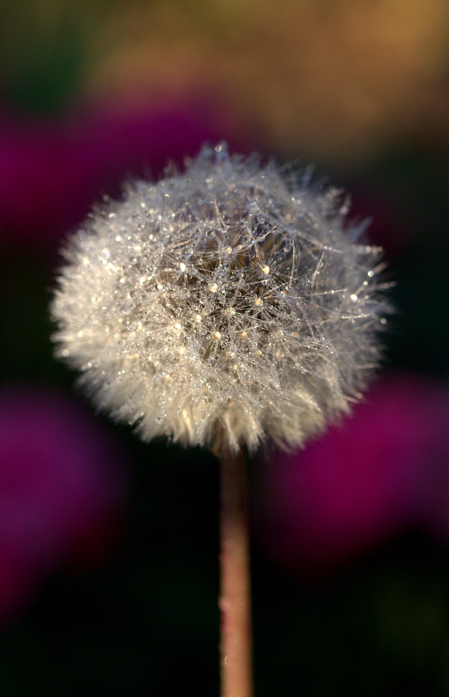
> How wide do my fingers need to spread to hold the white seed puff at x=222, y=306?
about 4.2 cm
